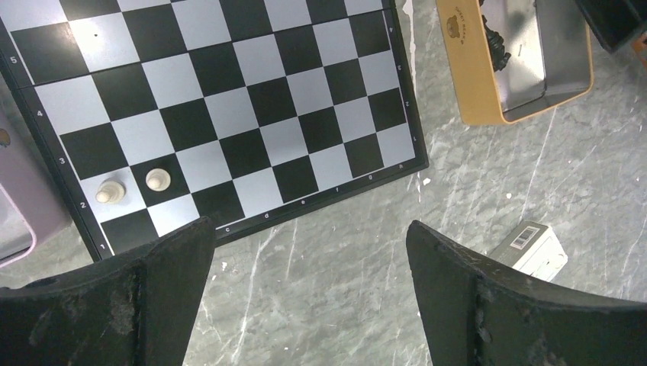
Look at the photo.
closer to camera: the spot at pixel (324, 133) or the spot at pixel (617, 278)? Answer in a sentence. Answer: The spot at pixel (324, 133) is the nearer one.
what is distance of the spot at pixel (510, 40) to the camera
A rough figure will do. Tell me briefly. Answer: Maybe 0.33 m.
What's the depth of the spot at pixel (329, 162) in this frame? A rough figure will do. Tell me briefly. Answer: Roughly 0.28 m.
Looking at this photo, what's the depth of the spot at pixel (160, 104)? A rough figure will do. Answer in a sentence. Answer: The depth is 0.23 m.
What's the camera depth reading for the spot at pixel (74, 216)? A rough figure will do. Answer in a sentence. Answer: The depth is 0.22 m.
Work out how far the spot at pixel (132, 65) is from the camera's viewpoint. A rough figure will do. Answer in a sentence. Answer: I'd estimate 0.22 m.
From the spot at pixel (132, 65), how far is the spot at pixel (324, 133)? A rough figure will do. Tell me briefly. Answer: Around 0.14 m, point to point.
